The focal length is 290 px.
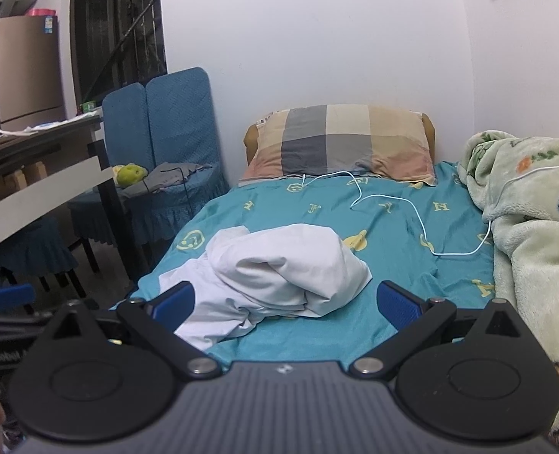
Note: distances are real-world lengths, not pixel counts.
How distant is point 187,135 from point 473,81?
4.805ft

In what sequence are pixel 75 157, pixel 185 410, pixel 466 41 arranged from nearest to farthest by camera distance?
pixel 185 410
pixel 75 157
pixel 466 41

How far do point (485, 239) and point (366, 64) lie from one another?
0.979 meters

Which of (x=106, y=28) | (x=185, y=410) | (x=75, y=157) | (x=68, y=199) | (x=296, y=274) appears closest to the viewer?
(x=185, y=410)

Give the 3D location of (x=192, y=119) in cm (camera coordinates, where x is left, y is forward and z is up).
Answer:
(44.5, 132.3, 54.2)

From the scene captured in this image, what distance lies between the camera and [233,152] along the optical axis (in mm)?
1421

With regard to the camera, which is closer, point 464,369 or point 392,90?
point 464,369

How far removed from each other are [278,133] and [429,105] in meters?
0.726

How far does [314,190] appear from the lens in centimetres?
85.7

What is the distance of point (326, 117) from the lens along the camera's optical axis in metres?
1.059

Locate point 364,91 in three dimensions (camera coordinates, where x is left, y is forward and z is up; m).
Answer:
(-0.385, 1.150, 0.616)

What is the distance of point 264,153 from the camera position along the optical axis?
109.1 cm

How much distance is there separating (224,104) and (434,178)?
1036 mm

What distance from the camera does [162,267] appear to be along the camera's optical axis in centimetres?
58.5

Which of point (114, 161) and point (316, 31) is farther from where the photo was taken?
point (114, 161)

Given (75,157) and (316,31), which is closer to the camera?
(75,157)

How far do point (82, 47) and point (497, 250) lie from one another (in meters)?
2.454

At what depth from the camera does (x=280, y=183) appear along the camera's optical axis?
0.953m

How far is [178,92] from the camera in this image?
127.2 cm

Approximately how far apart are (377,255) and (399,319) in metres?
0.437

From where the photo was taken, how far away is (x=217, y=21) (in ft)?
3.686

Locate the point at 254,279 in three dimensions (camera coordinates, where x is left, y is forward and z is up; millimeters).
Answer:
(33, 360, -67)

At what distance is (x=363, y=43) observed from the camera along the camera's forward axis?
41.49 inches
